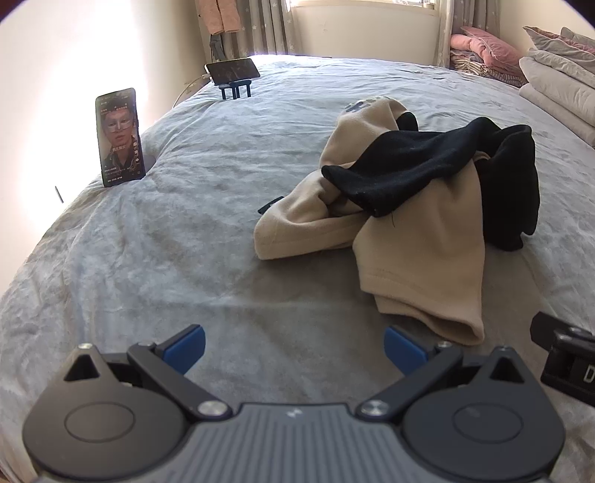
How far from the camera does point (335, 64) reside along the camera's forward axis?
0.99 metres

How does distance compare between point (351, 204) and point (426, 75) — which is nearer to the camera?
point (351, 204)

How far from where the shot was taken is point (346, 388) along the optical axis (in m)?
0.16

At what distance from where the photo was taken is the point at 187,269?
24.2cm

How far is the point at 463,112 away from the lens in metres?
0.52

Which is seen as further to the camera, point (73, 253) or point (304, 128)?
point (304, 128)

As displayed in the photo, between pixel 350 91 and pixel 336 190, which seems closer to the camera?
pixel 336 190

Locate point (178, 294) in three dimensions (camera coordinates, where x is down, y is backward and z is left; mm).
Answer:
(28, -220, 98)

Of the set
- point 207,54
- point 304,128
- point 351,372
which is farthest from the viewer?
point 207,54

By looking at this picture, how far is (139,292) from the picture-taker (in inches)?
8.63

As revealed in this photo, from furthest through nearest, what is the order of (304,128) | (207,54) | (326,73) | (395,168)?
1. (207,54)
2. (326,73)
3. (304,128)
4. (395,168)

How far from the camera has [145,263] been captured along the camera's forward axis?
0.804 feet

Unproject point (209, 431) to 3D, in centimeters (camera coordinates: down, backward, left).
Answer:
(3.7, -5.0, 1.8)

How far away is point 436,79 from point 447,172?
3.360 ft

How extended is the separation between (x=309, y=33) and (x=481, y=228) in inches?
97.52

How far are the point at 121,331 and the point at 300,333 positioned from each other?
142 millimetres

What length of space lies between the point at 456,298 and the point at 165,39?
7.232 ft

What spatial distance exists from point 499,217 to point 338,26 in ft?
8.10

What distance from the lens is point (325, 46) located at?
1.86m

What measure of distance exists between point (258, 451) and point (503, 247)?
0.29 m

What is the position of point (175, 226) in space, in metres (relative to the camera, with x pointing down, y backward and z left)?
(-0.038, -0.281, 0.128)

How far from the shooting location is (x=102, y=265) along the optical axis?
24.1 centimetres

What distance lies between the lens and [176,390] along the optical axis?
0.07m
